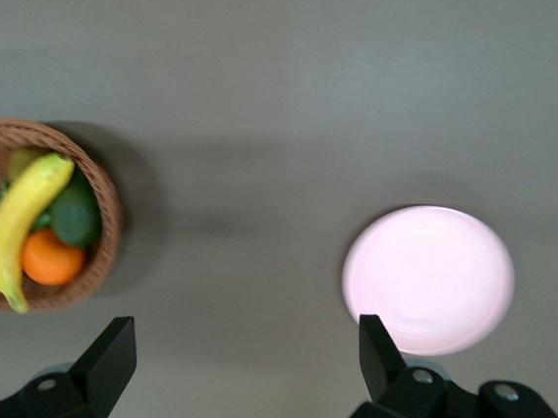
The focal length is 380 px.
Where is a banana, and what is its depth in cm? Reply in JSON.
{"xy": [46, 177], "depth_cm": 42.4}
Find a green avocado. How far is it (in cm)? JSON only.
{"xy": [75, 211], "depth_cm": 44.4}
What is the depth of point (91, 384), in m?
0.114
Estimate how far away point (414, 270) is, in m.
0.486
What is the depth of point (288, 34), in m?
0.458
